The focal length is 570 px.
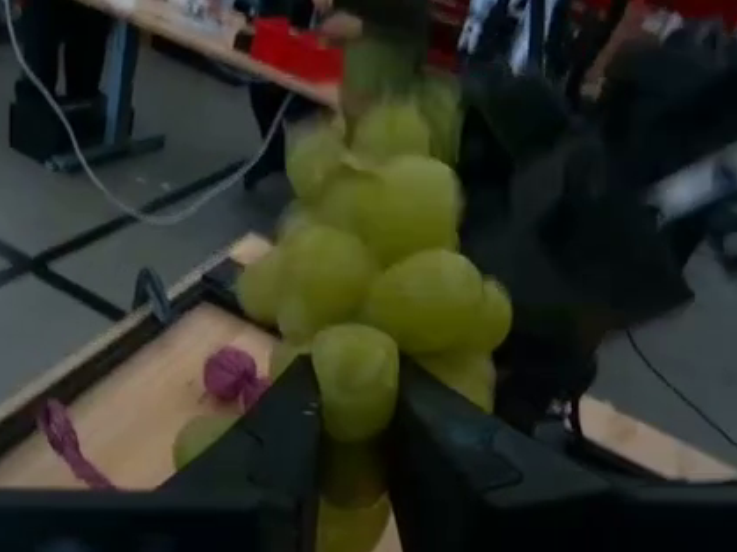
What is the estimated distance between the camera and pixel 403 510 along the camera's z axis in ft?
0.290

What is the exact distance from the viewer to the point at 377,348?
92 mm

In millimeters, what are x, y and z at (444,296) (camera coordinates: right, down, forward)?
(13, 4, 106)

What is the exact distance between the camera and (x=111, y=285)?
6.400ft

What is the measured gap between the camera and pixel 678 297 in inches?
7.00

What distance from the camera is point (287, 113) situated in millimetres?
2379

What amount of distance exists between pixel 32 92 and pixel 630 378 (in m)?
3.037

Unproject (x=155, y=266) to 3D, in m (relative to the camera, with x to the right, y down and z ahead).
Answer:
(-0.829, -0.038, 2.140)

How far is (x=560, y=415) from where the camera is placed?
0.651 m

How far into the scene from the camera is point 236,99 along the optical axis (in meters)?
4.171

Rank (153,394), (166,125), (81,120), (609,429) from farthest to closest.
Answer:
(166,125) → (81,120) → (609,429) → (153,394)

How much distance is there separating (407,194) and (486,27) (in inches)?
91.04

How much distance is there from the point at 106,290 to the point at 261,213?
105.3cm

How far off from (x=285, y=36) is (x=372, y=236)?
84.44 inches

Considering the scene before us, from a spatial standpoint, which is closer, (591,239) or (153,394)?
(591,239)

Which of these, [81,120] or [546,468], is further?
[81,120]

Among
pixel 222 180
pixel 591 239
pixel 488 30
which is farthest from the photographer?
pixel 222 180

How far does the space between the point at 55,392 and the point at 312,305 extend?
44.9 centimetres

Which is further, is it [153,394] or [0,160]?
[0,160]

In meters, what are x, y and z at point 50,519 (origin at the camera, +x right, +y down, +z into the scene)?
(-0.019, 0.014, 0.031)

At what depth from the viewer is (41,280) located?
1.843 meters

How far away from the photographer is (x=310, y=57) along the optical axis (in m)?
2.074
